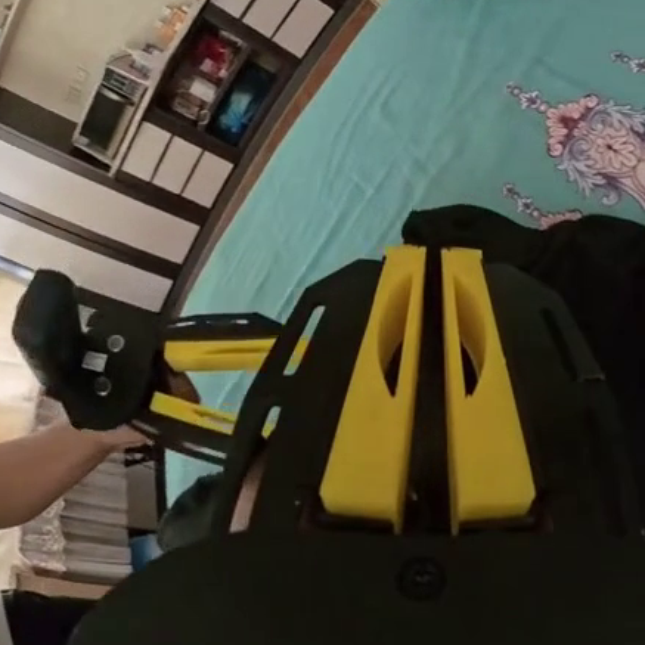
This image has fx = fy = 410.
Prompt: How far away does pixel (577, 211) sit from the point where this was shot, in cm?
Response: 20.0 cm

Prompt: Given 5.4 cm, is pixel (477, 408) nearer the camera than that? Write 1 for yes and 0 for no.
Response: 0

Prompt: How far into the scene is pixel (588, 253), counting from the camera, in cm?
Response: 18.0 cm

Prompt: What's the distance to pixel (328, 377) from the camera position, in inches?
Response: 3.3 in

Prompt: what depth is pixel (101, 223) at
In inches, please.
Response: 113.2 in

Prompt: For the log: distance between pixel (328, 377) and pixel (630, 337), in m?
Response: 0.158 m

